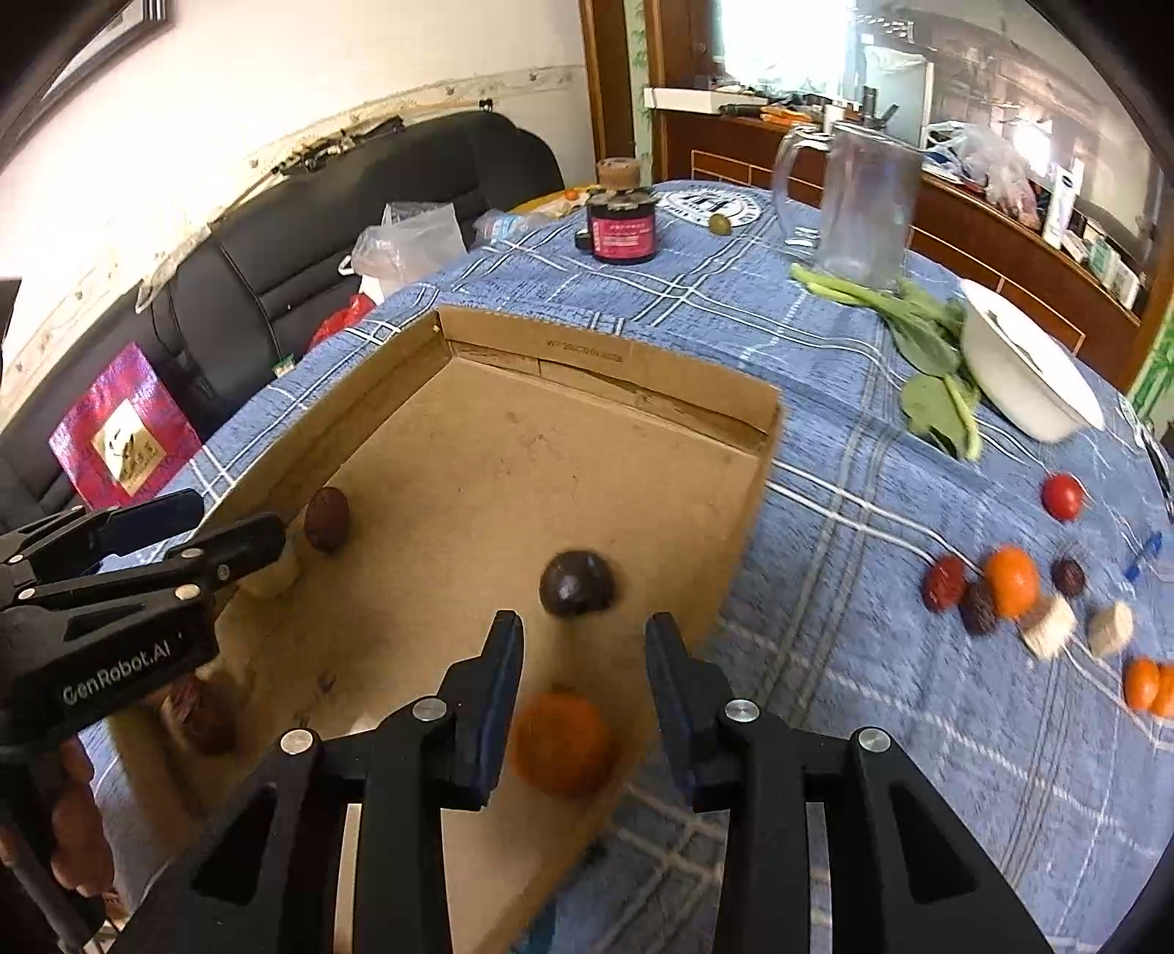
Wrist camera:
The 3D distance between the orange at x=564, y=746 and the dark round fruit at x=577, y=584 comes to 6 cm.
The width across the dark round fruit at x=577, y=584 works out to 3 cm.
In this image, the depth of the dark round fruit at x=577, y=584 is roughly 15 cm.
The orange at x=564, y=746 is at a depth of 11 cm.
